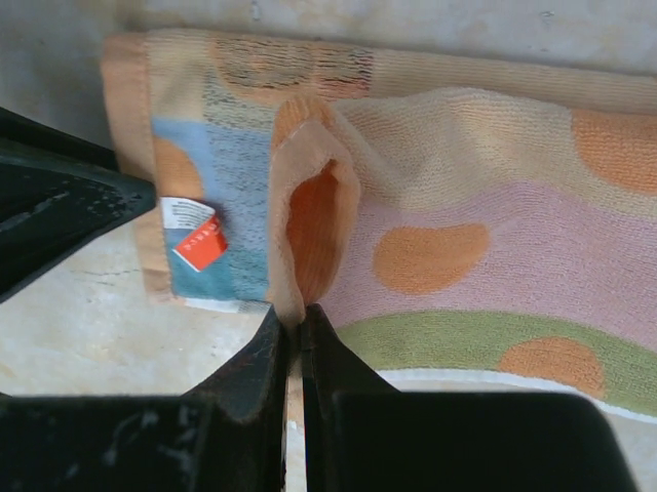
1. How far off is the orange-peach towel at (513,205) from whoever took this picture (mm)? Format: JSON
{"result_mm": 164}
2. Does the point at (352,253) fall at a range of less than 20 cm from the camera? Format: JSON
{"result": true}
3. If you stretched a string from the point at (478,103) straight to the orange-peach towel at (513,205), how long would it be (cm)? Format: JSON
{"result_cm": 4.1}
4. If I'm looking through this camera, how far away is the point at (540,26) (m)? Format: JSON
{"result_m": 0.152}
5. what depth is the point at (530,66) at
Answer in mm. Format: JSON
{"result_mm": 157}
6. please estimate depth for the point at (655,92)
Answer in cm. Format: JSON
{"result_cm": 15.4}
